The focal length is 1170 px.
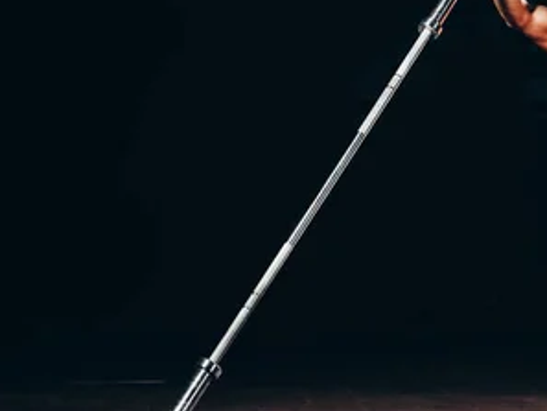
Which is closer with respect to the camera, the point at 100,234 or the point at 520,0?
the point at 520,0

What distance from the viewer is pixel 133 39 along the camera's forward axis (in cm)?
958

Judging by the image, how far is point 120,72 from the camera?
962 centimetres

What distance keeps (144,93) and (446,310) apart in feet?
10.2

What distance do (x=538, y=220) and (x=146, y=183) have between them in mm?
3349

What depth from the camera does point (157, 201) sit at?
388 inches

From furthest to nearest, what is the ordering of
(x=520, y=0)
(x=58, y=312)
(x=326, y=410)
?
1. (x=58, y=312)
2. (x=326, y=410)
3. (x=520, y=0)

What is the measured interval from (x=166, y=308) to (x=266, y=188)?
131 centimetres

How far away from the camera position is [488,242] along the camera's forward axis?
9.88 metres

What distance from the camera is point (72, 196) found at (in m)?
9.44

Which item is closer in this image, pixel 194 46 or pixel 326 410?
pixel 326 410

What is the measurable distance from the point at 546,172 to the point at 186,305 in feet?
10.7

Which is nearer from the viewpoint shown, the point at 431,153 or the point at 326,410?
the point at 326,410

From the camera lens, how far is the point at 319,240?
9.87 meters

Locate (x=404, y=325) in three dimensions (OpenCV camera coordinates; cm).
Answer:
(108, 99, 963)

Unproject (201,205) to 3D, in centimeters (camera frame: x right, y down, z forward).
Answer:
(-61, 0, 994)

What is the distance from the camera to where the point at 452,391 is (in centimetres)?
545

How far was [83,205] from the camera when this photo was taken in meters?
9.48

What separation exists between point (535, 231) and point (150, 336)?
3509 millimetres

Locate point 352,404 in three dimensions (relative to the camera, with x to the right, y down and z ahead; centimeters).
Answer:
(34, 85, 499)

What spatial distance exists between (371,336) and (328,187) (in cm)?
576

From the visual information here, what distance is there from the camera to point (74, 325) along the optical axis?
935 centimetres

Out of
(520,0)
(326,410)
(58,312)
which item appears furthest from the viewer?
(58,312)
